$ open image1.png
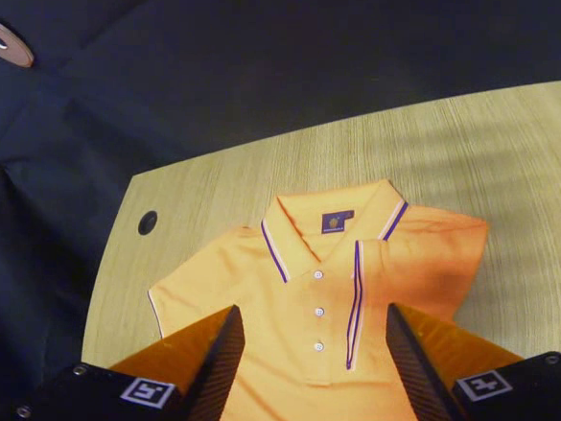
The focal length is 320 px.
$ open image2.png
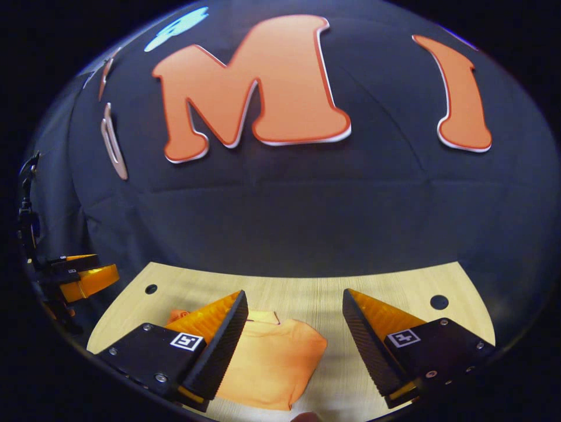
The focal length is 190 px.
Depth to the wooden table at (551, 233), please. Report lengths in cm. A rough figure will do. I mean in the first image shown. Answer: 21 centimetres.
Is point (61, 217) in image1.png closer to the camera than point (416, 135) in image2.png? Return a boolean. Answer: False
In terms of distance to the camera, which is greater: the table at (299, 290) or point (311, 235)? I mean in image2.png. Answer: The table at (299, 290).
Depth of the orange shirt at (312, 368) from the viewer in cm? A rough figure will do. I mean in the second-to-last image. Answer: 26 centimetres.
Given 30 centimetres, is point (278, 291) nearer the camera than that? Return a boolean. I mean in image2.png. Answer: False
